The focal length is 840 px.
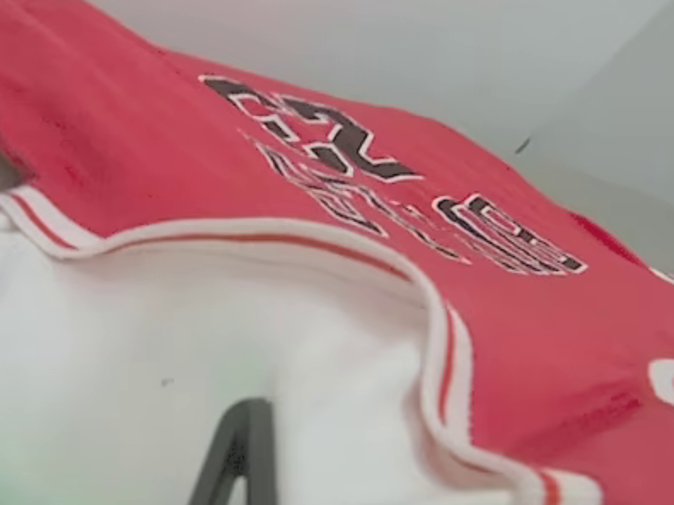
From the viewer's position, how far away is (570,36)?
0.589 m

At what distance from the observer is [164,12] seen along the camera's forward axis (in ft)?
1.481

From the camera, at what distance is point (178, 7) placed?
452 millimetres

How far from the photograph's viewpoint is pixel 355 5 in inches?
19.68

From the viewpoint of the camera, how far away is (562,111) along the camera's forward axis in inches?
25.43
